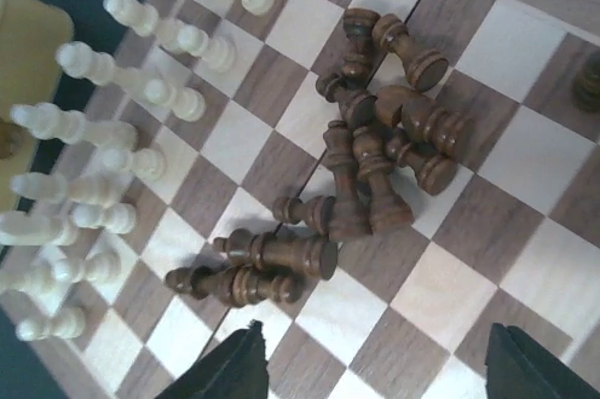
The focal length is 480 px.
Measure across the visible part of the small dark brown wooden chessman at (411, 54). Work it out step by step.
Actual size ≈ 3.4 cm
Edges: (378, 21), (438, 81)
Apparent size = √((438 - 378)² + (81 - 21)²) = 85 px
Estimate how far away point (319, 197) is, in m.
0.19
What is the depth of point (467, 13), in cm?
18.6
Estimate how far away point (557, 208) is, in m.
0.17
